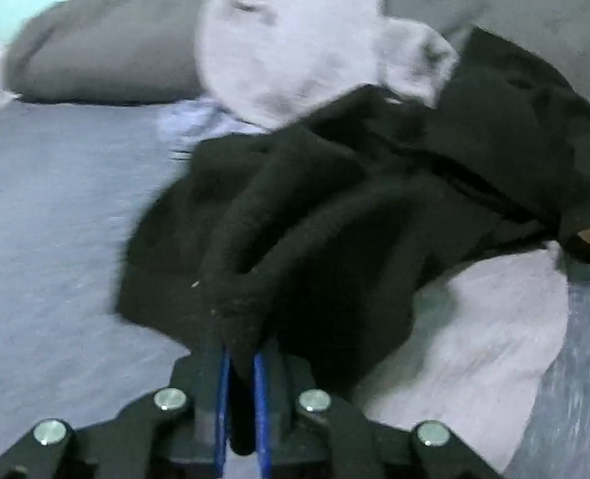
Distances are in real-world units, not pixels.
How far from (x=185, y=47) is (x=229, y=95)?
0.454 feet

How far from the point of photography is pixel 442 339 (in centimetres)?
22.0

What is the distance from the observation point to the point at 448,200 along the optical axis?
0.266m

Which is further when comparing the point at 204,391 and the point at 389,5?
the point at 389,5

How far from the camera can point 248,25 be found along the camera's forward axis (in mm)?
457

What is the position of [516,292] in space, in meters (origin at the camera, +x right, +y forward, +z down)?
(0.164, 0.249, 0.039)

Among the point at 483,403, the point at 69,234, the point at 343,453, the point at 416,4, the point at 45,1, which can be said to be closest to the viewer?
the point at 343,453

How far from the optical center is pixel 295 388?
0.087 meters

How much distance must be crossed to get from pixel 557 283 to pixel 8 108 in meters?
1.168

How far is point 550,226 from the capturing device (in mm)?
259

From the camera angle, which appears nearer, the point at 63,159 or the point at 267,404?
the point at 267,404

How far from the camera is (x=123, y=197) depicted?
409mm

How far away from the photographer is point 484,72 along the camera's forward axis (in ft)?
0.904

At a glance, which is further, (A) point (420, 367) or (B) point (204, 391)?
(A) point (420, 367)

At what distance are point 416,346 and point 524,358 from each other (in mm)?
80

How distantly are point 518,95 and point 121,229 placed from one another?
38.7 centimetres

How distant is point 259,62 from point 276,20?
0.073 m

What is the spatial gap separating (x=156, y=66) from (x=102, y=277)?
1.207 ft

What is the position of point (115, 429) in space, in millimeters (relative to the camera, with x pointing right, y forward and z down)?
(-35, 65, 39)

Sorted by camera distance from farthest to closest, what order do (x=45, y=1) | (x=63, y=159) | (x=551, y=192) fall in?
(x=45, y=1) > (x=63, y=159) > (x=551, y=192)

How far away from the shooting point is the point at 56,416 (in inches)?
8.61

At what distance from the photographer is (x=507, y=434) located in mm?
180

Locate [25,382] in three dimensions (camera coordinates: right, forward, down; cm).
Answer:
(-21.0, 23.8, 11.9)
